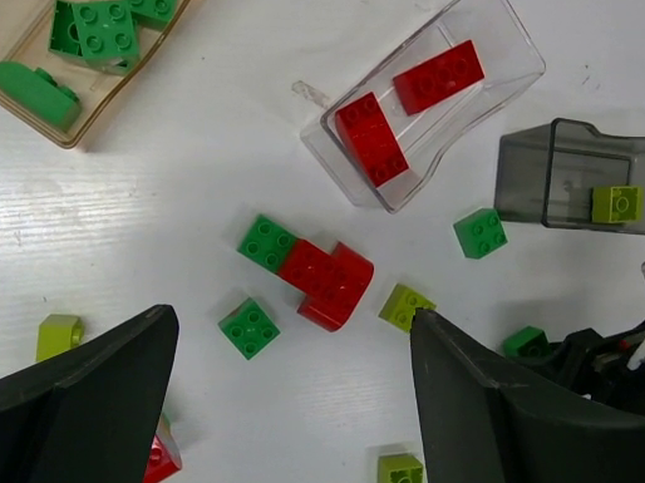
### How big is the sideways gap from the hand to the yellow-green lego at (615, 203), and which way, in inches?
10.9 inches right

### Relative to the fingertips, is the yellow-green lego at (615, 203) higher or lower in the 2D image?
higher

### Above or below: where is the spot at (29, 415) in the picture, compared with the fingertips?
below

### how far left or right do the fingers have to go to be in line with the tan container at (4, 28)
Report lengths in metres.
0.185 metres left

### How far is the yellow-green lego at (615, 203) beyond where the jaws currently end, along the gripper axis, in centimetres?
~23.5 centimetres

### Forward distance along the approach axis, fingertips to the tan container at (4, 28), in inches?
~8.9 inches

